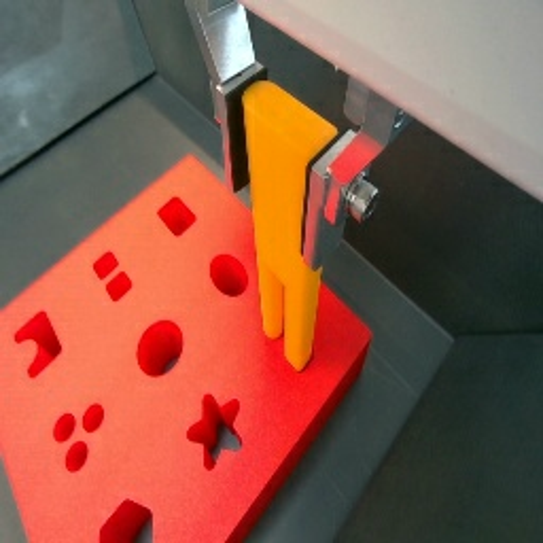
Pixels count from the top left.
The z-distance from the camera to the surface at x=384, y=482 is 23.0 cm.
The range from the camera to the surface at x=480, y=213 is 23.7 cm.
distance from the surface at x=32, y=355 to the surface at x=480, y=213 is roughly 34.6 cm
The z-distance from the camera to the surface at x=32, y=355 is 25.6 cm.
From the viewpoint of this photo, the surface at x=187, y=162 is 34.0 cm away.
Looking through the camera, the surface at x=416, y=109 is about 7.1 cm away.
